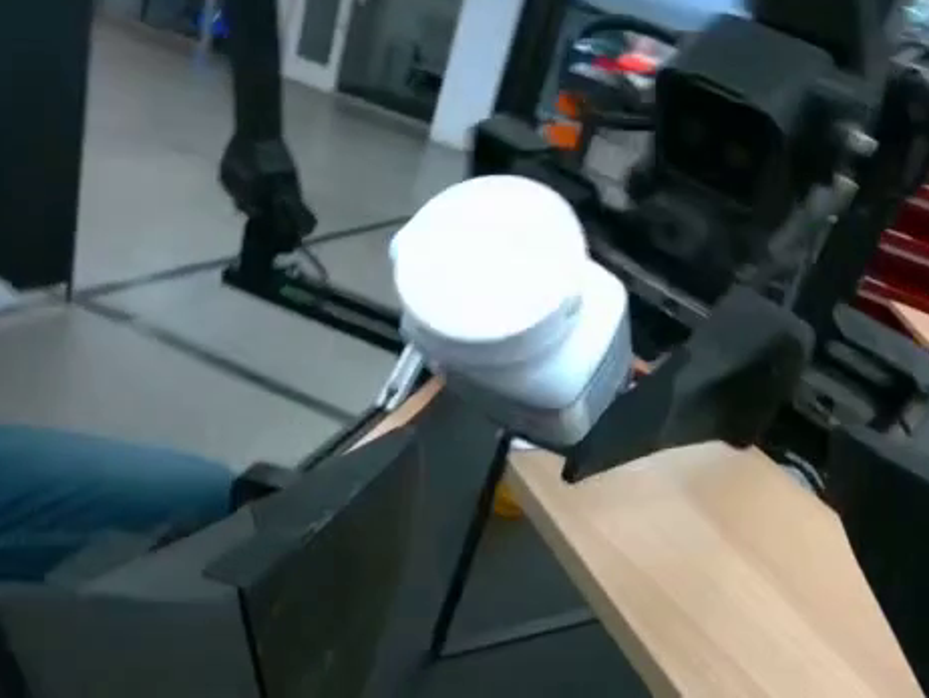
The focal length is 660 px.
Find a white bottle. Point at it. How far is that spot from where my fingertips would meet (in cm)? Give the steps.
Where the fingertips would meet: at (624, 451), depth ≈ 10.9 cm
White bottle: at (515, 324), depth ≈ 12.5 cm
Forward = object depth - fingertip depth = 12.5 - 10.9 = 1.6 cm
Right of the fingertips ≈ -1.9 cm
Down from the fingertips ≈ -2.1 cm
Total distance = sqrt(forward^2 + right^2 + down^2) = sqrt(1.6^2 + (-1.9)^2 + (-2.1)^2) = 3.3 cm
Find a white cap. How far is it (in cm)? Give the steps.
Location: (489, 256)
Edge pixels: (398, 293), (583, 247)
Size in pixels = sqrt((583 - 398)^2 + (293 - 247)^2) = 191 px
True size ≈ 3.8 cm
Distance = focal length * true size / size in pixels = 660 * 3.8 / 191 = 13.1 cm
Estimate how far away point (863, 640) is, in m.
0.293
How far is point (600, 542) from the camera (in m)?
0.297
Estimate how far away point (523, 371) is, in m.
0.136
